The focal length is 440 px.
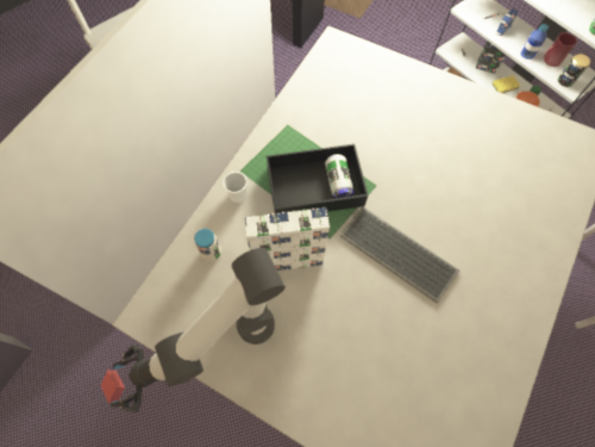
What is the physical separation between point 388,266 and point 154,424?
119.3cm

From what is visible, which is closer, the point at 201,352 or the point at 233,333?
the point at 201,352

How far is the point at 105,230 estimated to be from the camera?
5.031 feet

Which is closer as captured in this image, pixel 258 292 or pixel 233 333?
pixel 258 292

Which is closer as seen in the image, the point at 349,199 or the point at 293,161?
the point at 349,199

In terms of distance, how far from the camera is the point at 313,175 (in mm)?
1509

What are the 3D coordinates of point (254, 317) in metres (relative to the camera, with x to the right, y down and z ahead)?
(-0.107, 0.232, 1.076)

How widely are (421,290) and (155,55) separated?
1091 millimetres

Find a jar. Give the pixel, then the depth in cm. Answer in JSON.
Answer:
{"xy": [207, 244], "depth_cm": 126.3}

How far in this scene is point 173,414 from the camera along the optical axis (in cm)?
179.5

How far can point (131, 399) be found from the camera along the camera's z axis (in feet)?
3.516

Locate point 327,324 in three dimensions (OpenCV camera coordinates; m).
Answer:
(0.090, 0.299, 1.297)

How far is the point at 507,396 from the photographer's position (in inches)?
47.98

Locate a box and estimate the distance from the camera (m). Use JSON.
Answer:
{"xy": [290, 237], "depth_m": 1.144}

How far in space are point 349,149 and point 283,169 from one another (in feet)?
0.762

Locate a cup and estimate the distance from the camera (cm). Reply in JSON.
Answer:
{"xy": [235, 185], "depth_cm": 146.7}

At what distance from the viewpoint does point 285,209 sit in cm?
138.5

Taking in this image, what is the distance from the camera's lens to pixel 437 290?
1327mm

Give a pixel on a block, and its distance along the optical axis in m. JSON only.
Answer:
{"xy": [112, 386], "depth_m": 1.124}

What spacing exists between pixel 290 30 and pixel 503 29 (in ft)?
4.094

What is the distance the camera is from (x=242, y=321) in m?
1.085
